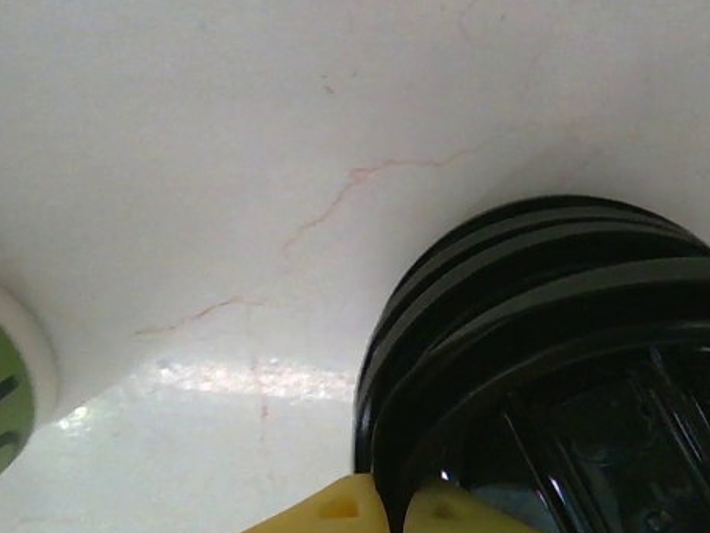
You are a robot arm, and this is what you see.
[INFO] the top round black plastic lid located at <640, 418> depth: 3 in
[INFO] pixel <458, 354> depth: 3 in
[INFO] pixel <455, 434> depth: 3 in
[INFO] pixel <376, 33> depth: 6 in
